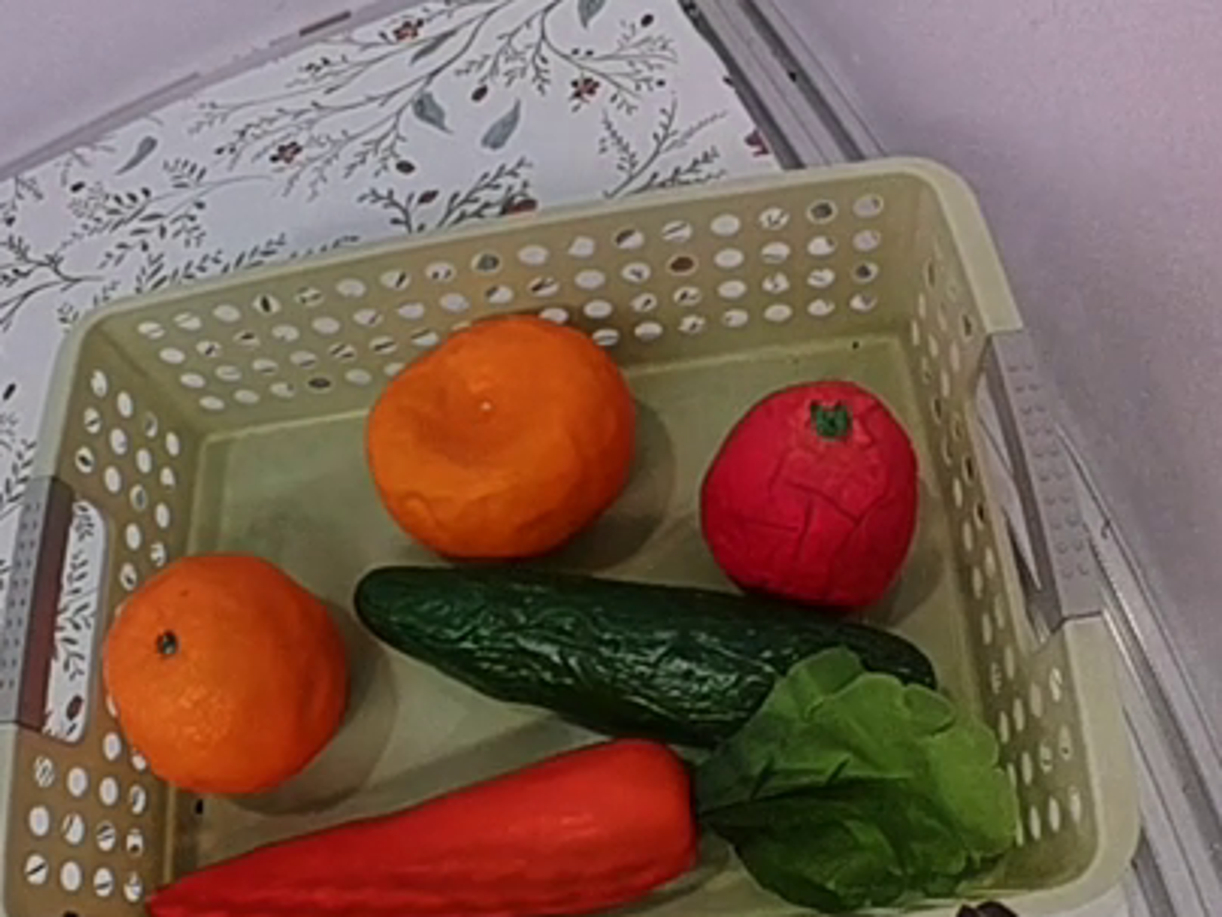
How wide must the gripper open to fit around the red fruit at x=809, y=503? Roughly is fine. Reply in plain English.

It's about 0.06 m across.

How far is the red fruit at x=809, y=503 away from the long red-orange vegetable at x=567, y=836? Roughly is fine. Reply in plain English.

About 0.11 m, straight-line.

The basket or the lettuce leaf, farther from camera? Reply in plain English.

That's the basket.

